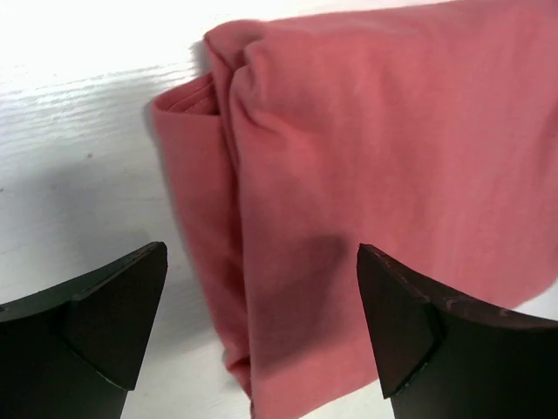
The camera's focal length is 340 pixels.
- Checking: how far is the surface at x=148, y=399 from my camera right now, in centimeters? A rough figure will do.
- Roughly 20 centimeters.
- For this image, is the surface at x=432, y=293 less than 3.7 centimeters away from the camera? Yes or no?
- No.
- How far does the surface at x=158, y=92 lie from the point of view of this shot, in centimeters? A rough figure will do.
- Roughly 15 centimeters.
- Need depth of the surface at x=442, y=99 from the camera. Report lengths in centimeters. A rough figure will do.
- Roughly 16 centimeters.
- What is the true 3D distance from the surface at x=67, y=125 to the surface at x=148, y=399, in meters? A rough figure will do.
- Roughly 0.16 meters.
